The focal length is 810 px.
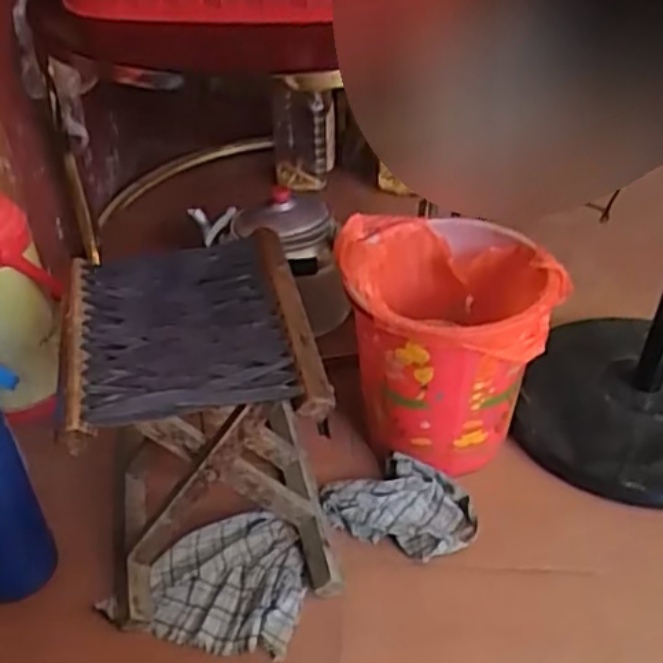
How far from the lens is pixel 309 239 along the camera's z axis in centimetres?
125.3

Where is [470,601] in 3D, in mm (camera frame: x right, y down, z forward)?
(157, 305, 901)

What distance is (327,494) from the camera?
39.81 inches

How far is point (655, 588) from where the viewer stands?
90.4 cm

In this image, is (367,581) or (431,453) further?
(431,453)

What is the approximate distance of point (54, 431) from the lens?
1.14m

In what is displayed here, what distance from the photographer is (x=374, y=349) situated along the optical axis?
96.7 cm

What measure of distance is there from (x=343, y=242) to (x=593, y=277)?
0.65m

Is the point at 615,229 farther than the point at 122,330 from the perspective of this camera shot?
Yes

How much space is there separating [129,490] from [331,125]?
1033 millimetres

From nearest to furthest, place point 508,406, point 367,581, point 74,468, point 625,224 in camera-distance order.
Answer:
point 367,581
point 508,406
point 74,468
point 625,224

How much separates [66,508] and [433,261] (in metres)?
0.64

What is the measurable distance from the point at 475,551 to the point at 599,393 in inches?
12.51

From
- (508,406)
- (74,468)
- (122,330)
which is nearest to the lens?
(122,330)

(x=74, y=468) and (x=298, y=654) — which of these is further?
(x=74, y=468)

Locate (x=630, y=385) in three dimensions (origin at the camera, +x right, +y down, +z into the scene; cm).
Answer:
(40.5, 7.5, 112.8)

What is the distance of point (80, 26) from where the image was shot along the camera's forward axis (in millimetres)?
1133

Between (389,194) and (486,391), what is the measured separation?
2.742 feet

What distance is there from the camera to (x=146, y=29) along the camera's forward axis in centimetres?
106.0

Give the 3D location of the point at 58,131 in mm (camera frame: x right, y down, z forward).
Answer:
(-424, -309, 1267)

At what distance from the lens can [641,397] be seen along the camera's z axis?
1.12 metres

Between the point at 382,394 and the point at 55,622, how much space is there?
1.552 ft

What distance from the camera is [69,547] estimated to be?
46.65 inches
